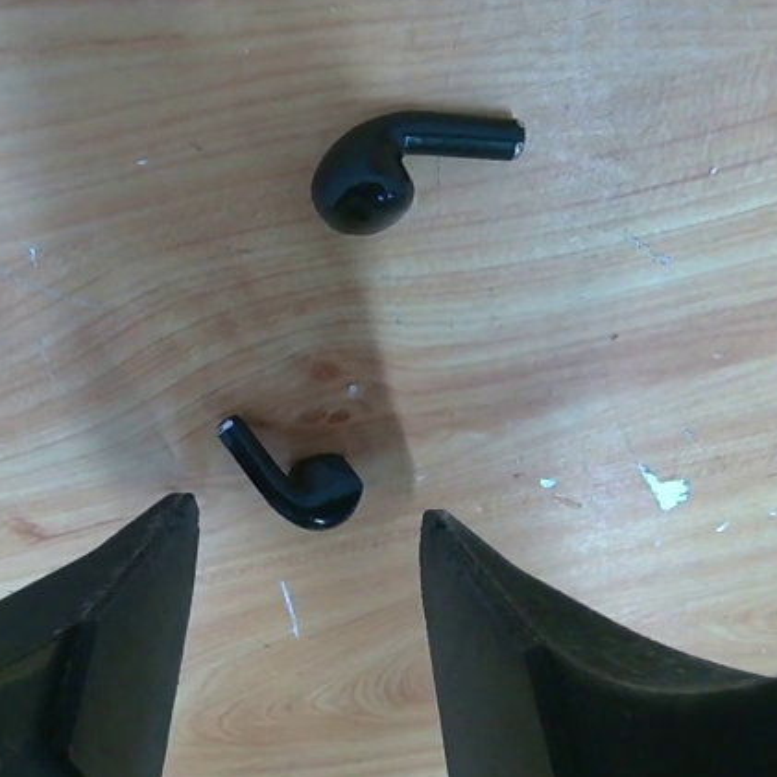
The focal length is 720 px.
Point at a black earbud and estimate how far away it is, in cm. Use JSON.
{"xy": [362, 189], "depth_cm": 10.7}
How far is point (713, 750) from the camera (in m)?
0.045
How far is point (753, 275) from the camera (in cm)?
12.9
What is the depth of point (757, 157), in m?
0.116
